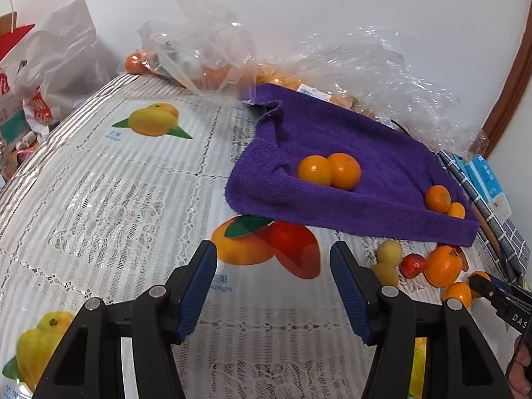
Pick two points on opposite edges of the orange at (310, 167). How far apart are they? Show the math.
Real size ~ 3.0 cm
Edge pixels: (298, 164), (331, 172)
Apparent size = sqrt((331 - 298)**2 + (172 - 164)**2) = 34 px
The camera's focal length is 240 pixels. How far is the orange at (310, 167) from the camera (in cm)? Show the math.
Depth = focal length * real size / apparent size = 240 * 3.0 / 34 = 21.2 cm
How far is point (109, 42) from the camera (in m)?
0.35
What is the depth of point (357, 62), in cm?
41.1
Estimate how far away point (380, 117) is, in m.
0.39
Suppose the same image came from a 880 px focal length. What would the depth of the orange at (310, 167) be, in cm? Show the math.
Depth = focal length * real size / apparent size = 880 * 3.0 / 34 = 77.6 cm
